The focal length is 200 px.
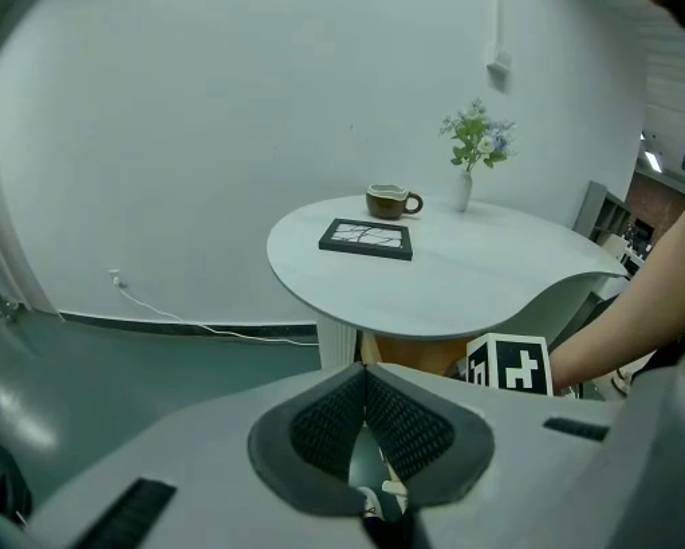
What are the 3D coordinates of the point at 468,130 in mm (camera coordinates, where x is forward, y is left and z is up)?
(398, -323, 376)

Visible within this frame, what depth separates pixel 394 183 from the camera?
66.9 cm

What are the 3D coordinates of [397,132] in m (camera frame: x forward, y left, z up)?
(0.570, -0.177, 0.475)

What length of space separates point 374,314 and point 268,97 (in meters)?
0.688

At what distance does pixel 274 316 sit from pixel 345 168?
75.1 centimetres

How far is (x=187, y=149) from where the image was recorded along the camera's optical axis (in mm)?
526

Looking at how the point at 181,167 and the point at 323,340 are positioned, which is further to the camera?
the point at 181,167

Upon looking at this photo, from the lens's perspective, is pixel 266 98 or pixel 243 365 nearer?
pixel 266 98

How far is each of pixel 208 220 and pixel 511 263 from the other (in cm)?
92.0

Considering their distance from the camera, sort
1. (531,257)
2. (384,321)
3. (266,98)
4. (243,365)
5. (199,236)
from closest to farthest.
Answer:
1. (384,321)
2. (531,257)
3. (266,98)
4. (199,236)
5. (243,365)

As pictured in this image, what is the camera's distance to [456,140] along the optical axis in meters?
0.591

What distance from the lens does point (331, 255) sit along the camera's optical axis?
1.038 feet

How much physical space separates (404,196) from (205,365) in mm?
1141

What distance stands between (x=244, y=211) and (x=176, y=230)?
0.313m

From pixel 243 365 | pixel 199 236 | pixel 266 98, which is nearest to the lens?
pixel 266 98

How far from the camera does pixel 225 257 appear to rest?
76.9 cm

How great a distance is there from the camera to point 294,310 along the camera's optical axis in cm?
97.4

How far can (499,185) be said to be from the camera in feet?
2.258

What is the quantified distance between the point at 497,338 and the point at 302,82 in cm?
75.7

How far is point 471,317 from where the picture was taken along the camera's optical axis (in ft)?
0.689

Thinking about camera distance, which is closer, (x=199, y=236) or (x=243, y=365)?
(x=199, y=236)

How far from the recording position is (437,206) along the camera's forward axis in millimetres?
589

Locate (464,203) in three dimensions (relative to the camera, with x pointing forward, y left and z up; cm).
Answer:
(55.0, -38.3, 22.5)
